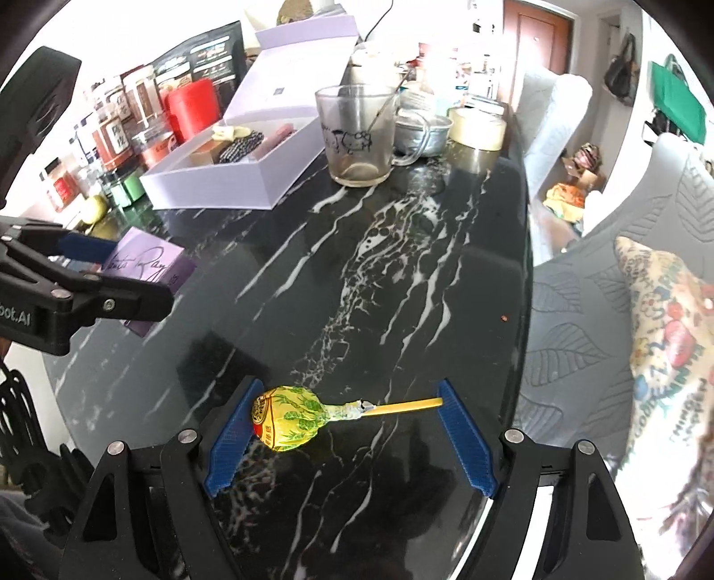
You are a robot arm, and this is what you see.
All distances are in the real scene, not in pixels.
- direct distance the point at <251, 414>–the point at <560, 142>: 65 centimeters.
- the point at <217, 321> or the point at <380, 474> farther away: The point at <217, 321>.
- distance from the point at <380, 474> to the point at <209, 238>: 27 centimeters.
- front-most of the point at <251, 414>, the point at <560, 142>: The point at <251, 414>.
